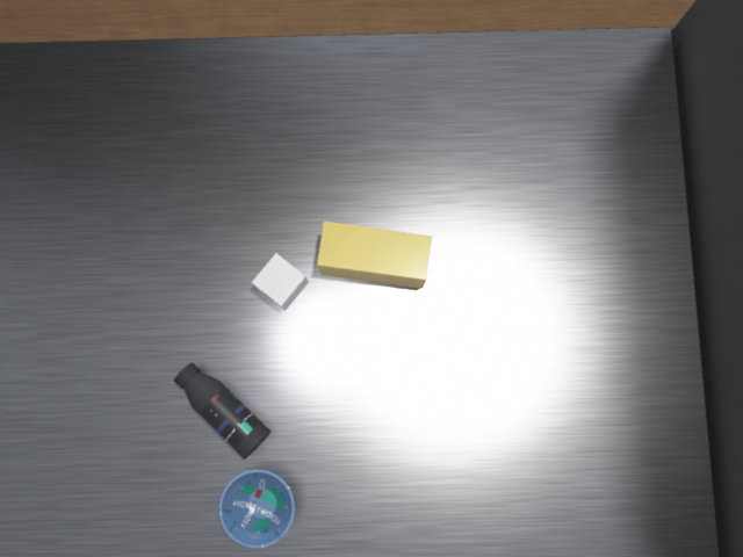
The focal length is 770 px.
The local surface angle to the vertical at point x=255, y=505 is 89 degrees.
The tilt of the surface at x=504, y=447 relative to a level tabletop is 0 degrees.
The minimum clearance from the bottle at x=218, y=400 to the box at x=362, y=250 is 6.7 inches.
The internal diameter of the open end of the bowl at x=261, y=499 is 3.1 inches.
